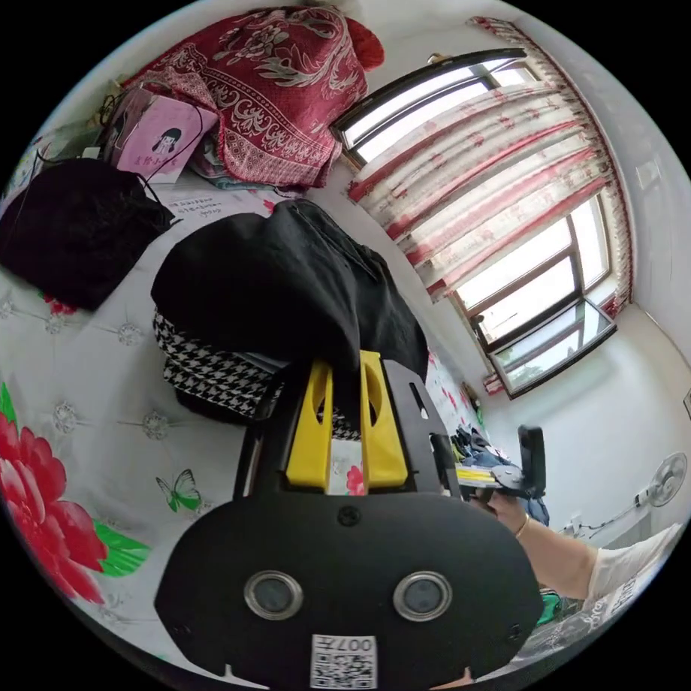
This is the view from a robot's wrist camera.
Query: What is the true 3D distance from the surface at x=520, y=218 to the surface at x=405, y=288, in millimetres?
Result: 1248 mm
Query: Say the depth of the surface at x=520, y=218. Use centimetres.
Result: 120.5 cm
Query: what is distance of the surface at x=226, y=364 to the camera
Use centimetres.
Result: 15.7 cm
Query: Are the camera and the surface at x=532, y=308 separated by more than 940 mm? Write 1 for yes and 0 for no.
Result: 1
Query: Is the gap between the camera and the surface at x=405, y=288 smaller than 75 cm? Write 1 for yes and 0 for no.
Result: 0
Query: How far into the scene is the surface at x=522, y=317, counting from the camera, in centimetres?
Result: 210.9 cm
